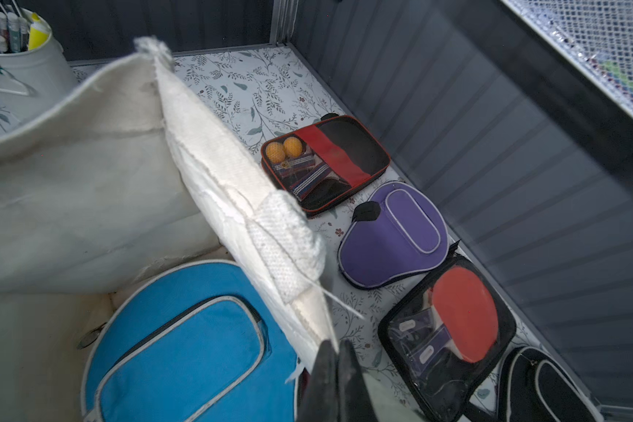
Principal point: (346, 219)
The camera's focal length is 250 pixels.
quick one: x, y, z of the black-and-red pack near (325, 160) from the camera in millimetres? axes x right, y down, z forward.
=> [-32, -106, 506]
